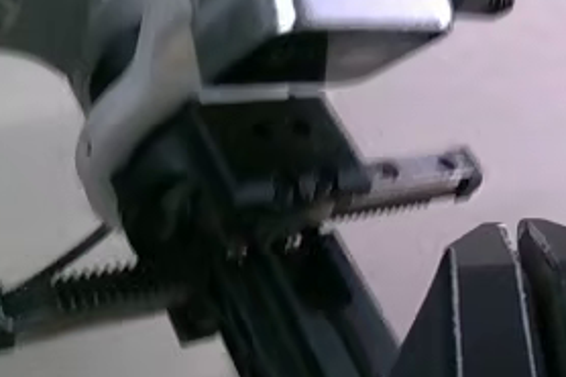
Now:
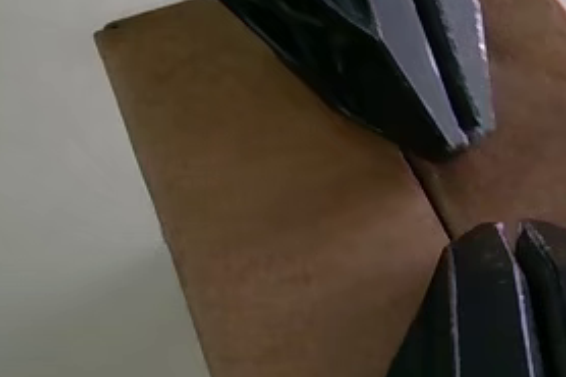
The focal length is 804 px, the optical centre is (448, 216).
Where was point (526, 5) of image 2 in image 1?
out of view
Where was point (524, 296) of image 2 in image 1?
on the gripper
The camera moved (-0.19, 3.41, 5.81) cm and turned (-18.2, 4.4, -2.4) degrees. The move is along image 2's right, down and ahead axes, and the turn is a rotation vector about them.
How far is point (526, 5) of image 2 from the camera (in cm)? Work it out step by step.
Same point in image 1: out of view, so can't triangulate
Depth ≈ 13.2 cm
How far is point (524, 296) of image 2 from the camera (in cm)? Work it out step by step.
Same point in image 1: it moves with the camera, so can't triangulate
Depth ≈ 8.8 cm
